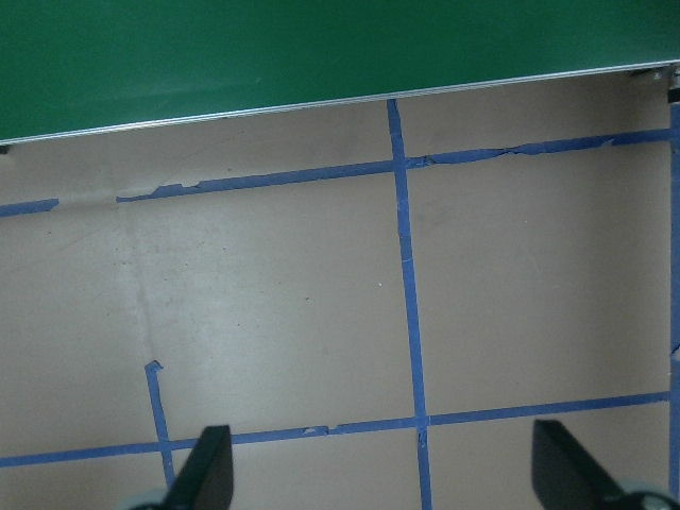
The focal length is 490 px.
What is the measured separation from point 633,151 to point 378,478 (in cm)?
38.3

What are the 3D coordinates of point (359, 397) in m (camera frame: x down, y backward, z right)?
(0.137, -0.467, 0.015)

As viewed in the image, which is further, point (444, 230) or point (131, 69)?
point (444, 230)

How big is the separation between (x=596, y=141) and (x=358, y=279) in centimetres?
24.0

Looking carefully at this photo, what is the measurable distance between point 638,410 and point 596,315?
10.6cm

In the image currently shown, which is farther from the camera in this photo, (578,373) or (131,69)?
(578,373)

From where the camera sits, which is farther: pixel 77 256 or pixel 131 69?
pixel 77 256

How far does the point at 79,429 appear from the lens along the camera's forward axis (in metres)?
0.47

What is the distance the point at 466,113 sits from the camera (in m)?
0.42

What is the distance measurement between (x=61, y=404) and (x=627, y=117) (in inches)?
22.89

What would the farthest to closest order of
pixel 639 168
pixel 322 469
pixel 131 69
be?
pixel 322 469 > pixel 639 168 > pixel 131 69

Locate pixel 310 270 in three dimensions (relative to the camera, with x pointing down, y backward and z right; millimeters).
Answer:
(15, -447, -31)

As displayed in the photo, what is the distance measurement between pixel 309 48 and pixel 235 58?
0.174 feet

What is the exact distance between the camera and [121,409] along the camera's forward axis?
1.547 feet

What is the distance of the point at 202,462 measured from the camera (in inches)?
4.82

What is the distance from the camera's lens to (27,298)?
454 millimetres

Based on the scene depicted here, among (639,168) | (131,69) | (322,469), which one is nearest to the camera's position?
(131,69)

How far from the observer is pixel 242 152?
43.0 centimetres

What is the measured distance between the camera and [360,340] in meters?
0.46

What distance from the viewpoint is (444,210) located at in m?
0.44

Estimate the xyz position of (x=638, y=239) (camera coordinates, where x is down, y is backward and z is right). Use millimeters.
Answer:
(-13, -440, 263)

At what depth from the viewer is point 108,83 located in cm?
35.2

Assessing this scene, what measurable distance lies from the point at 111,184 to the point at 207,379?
199 millimetres
